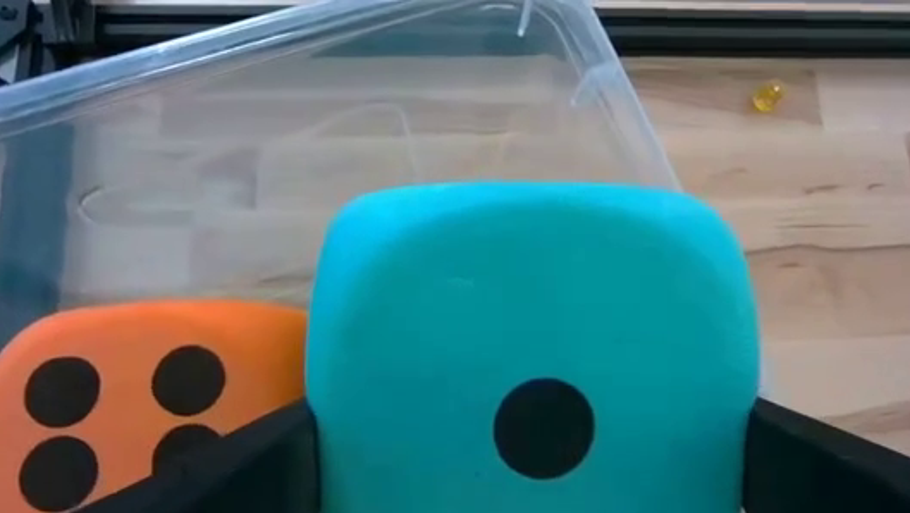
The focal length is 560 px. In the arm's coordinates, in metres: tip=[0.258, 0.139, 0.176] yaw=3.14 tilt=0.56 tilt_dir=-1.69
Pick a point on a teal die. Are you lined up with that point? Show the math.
Teal die: at (534, 336)
Spot straight below the gripper: (531, 411)
Error right in the picture ≈ -0.003 m
Error up in the picture ≈ 0.011 m
Picture right, in the arm's axes = (cos(yaw), sin(yaw)) = (cos(3.14), sin(3.14)) = (-1.000, 0.002)
Picture up, in the arm's axes = (-sin(yaw), cos(yaw)) = (-0.002, -1.000)
Move = error right × picture right + error up × picture up = -0.003 × (-1.000, 0.002) + 0.011 × (-0.002, -1.000) = (0.003, -0.011) m
New position = tip + move = (0.258, 0.139) + (0.003, -0.011) = (0.261, 0.128) m
Distance to move = √(0.003² + (-0.011)²) = 0.011 m
Lined up (within 0.02 m)? 0.011 < 0.02, so yes
